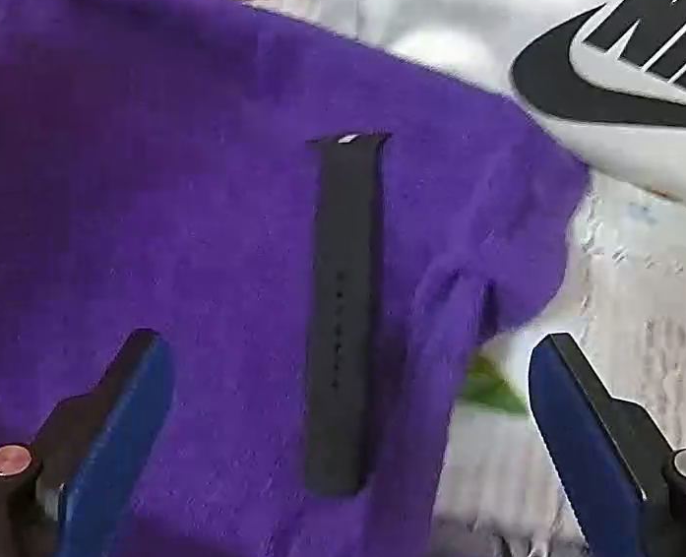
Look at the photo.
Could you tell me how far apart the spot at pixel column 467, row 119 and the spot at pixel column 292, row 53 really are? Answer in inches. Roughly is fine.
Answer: 3 inches
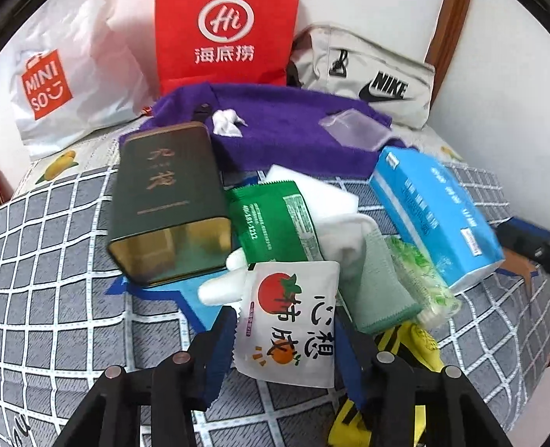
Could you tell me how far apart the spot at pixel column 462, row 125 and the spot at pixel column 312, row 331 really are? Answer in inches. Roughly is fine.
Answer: 30 inches
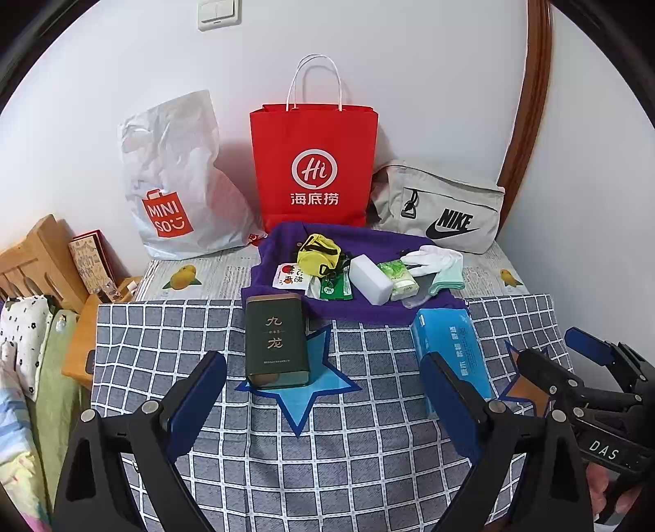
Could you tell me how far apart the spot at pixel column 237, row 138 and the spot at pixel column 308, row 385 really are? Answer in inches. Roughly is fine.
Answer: 20 inches
